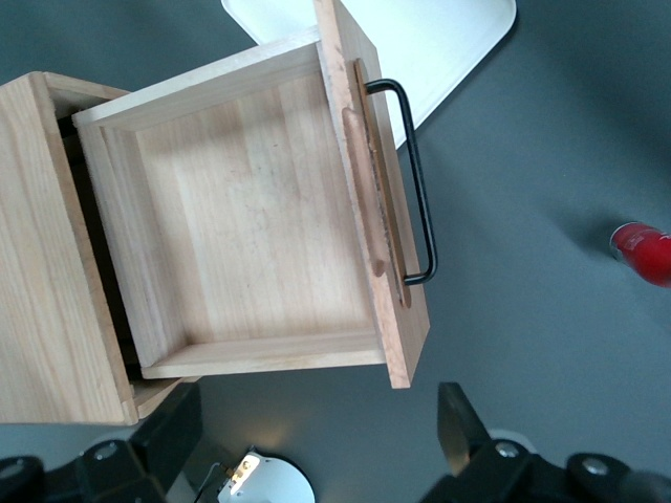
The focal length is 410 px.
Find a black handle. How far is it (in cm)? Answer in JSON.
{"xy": [385, 84], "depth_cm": 32.3}
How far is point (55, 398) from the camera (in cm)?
42.1
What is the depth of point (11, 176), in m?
0.38
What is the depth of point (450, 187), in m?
0.57
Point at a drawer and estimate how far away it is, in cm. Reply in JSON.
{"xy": [245, 173], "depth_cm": 44.9}
